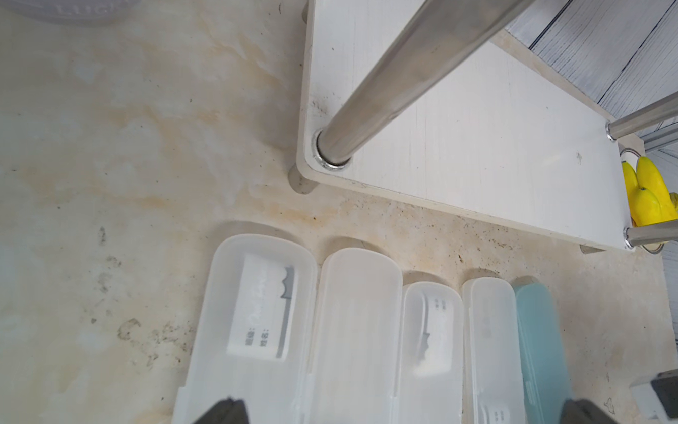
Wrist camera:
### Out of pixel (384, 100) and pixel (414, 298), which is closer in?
pixel (384, 100)

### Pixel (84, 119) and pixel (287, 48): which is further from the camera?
pixel (287, 48)

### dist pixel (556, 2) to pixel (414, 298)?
approx. 19.9 in

